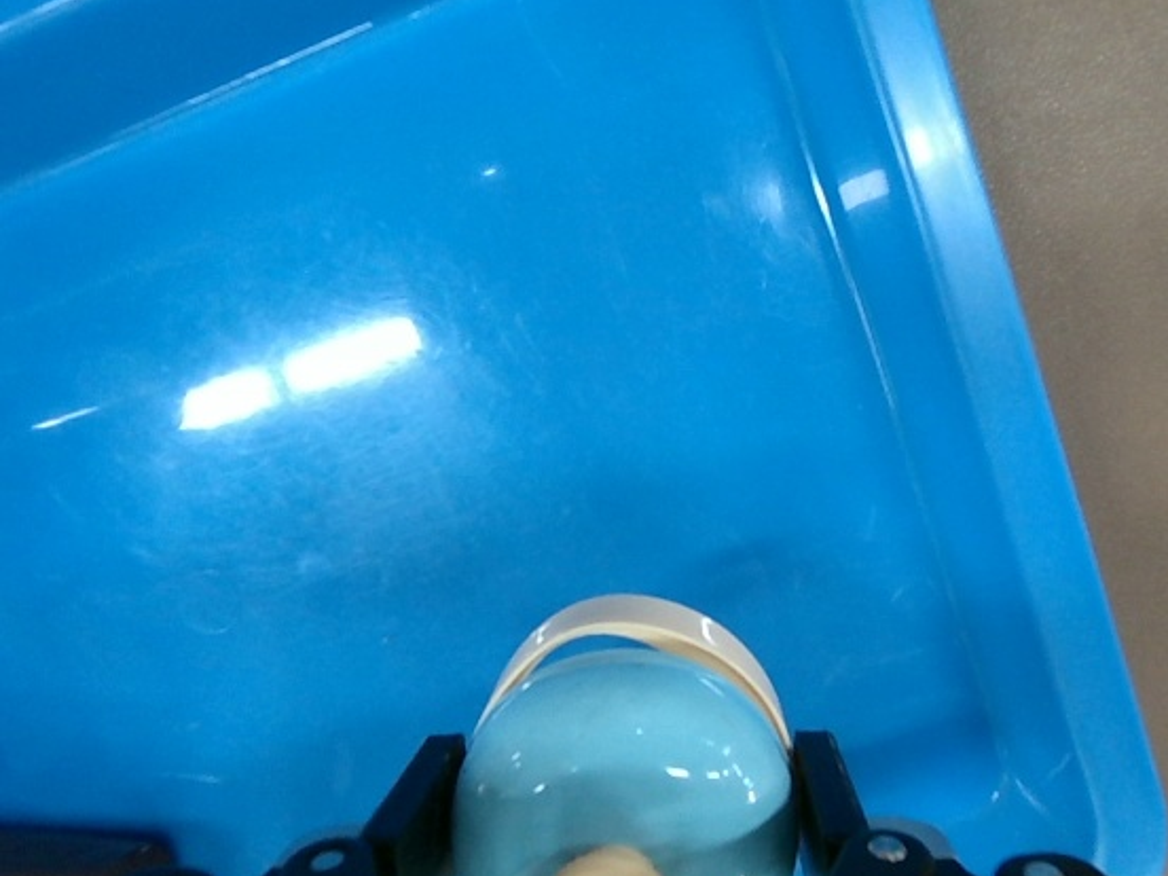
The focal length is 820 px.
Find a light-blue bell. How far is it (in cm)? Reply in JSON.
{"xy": [625, 807], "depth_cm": 12.0}
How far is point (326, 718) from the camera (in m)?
0.206
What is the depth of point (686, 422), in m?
0.187
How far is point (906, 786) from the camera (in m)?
0.195
